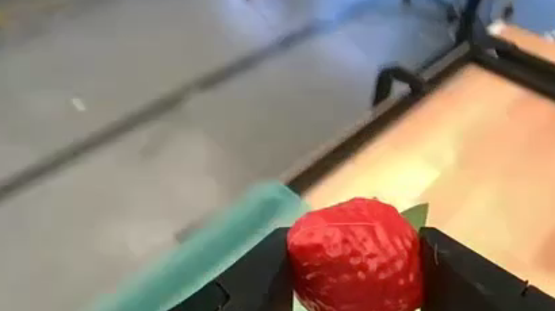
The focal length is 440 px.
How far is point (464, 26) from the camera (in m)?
2.392
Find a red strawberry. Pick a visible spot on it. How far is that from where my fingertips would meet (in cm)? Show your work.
Where the fingertips would meet: at (356, 250), depth: about 11.0 cm
Red strawberry: at (352, 238), depth: about 9.1 cm
Forward = object depth - fingertip depth = 9.1 - 11.0 = -1.9 cm
Right of the fingertips: about -0.2 cm
Down from the fingertips: about -0.6 cm
Total distance = sqrt(forward^2 + right^2 + down^2) = sqrt((-1.9)^2 + (-0.2)^2 + (-0.6)^2) = 2.0 cm
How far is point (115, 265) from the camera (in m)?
1.413
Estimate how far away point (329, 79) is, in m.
2.197
